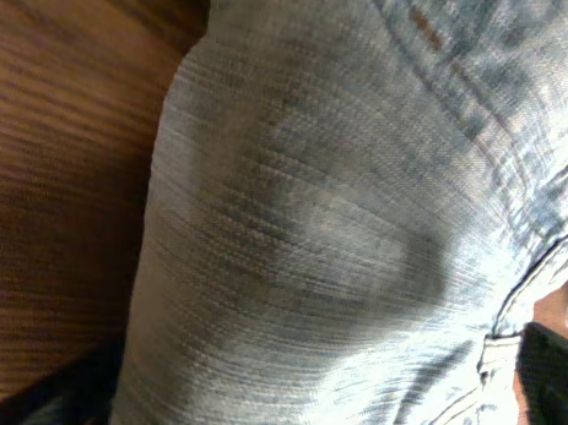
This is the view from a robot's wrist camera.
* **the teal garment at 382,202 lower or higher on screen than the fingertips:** higher
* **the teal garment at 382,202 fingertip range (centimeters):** 4.4
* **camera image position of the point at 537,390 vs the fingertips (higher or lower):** lower
